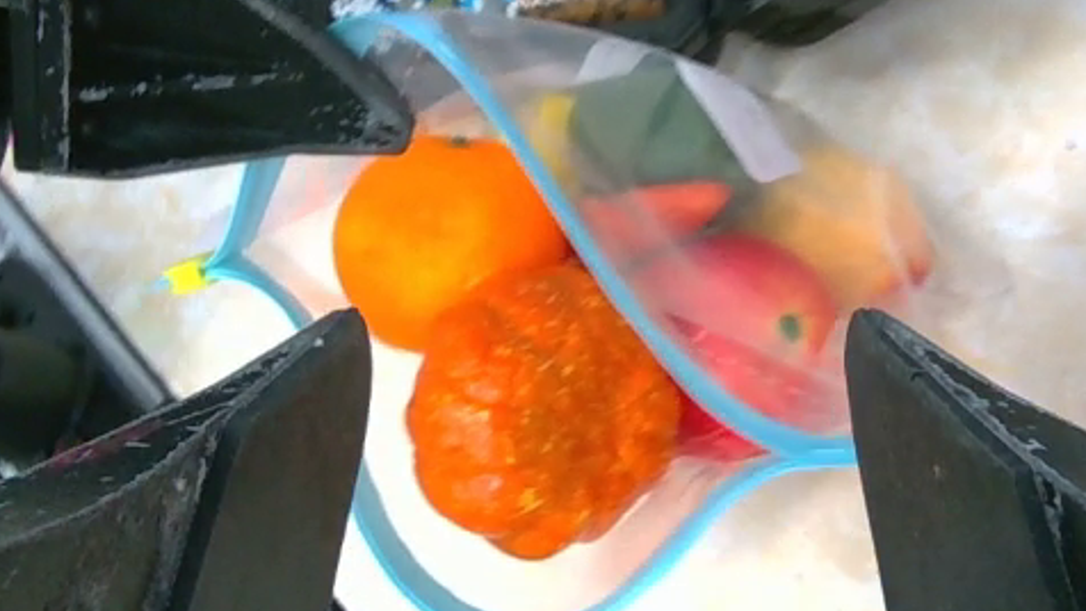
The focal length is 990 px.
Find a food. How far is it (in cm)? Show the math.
Position in the image: (544, 411)
Edge pixels: (447, 310), (615, 521)
Size in the image = √((615 - 447)² + (521 - 310)²) = 270 px
Actual size ≈ 7.4 cm
Distance from the camera = focal length · actual size / size in the image = 990 · 7.4 / 270 = 27.1 cm
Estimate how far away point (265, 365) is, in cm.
11.6
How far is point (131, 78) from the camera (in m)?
0.206
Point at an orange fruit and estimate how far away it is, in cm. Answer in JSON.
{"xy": [443, 224], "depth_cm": 29.8}
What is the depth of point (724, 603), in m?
0.398
